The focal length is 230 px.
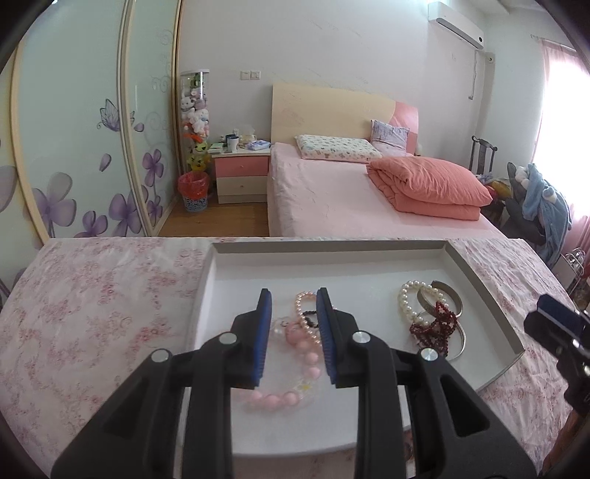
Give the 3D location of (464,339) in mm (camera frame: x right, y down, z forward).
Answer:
(187, 108, 179)

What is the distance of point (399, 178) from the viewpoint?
104.6 centimetres

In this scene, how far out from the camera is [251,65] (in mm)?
1487

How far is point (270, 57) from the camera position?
1463 mm

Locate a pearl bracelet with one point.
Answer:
(404,303)

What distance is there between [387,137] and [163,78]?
1996 millimetres

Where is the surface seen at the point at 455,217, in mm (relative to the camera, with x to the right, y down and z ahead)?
(918, -129, 1048)

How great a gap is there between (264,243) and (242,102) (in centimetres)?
191.9

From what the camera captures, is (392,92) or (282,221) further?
(392,92)

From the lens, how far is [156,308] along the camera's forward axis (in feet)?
0.651

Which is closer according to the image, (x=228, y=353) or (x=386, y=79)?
(x=228, y=353)

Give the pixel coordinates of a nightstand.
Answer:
[242, 177]

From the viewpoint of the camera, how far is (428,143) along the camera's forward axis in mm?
2078

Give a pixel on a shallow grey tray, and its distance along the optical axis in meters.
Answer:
[332,245], 0.262 meters

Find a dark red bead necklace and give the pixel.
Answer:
[435, 325]

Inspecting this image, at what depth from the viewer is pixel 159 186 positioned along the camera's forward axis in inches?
59.36

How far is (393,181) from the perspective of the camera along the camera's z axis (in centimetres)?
113.4

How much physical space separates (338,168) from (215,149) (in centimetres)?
95.5

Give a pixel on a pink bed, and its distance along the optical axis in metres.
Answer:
(350, 199), 1.124 metres

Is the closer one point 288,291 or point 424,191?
point 288,291

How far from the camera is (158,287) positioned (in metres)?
0.222

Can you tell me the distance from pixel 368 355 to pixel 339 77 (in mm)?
2207
